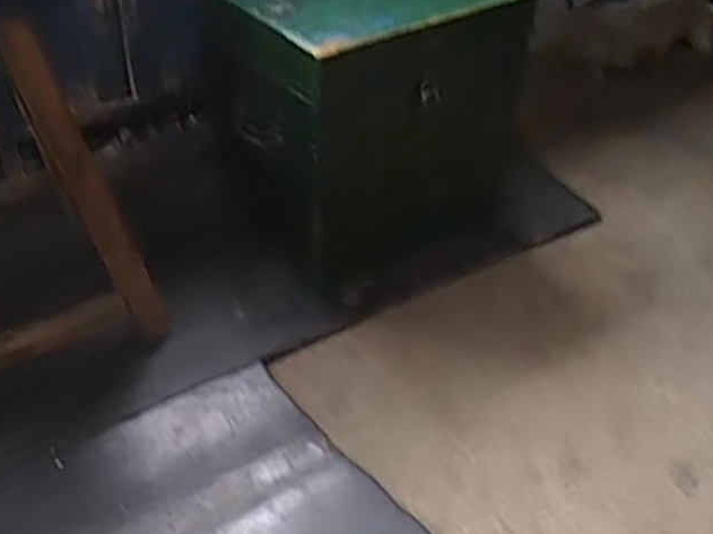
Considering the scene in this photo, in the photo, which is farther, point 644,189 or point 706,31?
point 706,31

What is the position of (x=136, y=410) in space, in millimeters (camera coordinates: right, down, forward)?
(-270, 176, 988)

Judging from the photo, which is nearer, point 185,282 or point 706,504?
point 706,504

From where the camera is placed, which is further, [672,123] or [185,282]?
[672,123]

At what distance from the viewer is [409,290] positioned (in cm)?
115.5

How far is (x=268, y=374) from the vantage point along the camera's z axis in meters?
1.045

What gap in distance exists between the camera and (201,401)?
992 millimetres

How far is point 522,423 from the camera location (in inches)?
40.19

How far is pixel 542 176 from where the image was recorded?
4.295 ft

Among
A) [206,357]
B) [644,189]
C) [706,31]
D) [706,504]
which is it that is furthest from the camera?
[706,31]

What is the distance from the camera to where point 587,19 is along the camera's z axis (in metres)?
1.585

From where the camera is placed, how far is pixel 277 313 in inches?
43.85

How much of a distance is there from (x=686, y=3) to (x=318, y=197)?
98.9 centimetres

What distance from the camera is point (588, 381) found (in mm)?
1085

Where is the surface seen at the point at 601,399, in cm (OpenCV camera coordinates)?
(31.3, 16.9, 105.9)

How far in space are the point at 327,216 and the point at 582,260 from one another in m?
0.439

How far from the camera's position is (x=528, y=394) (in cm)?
105.8

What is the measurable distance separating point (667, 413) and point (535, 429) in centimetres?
17.1

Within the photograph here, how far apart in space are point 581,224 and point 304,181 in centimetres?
50.8

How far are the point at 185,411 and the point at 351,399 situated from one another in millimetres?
206

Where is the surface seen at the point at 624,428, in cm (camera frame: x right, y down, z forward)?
(33.1, 20.0, 102.5)

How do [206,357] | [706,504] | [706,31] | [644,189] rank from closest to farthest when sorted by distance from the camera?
[706,504]
[206,357]
[644,189]
[706,31]

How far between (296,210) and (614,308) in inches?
18.77
